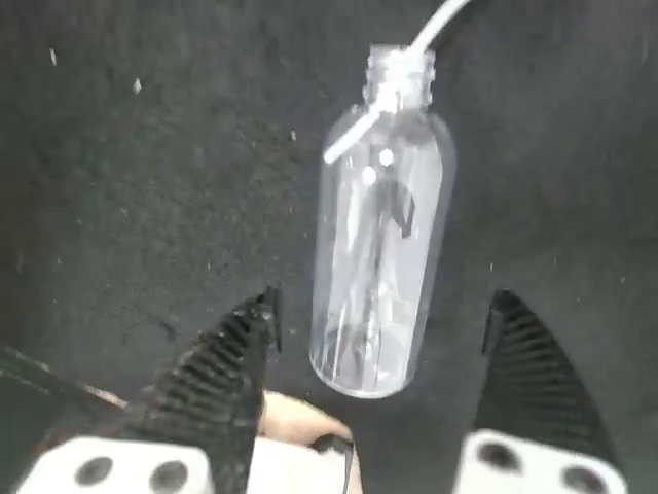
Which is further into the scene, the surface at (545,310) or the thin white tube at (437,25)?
The surface at (545,310)

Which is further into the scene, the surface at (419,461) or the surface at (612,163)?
The surface at (419,461)

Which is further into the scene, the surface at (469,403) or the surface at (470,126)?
The surface at (469,403)

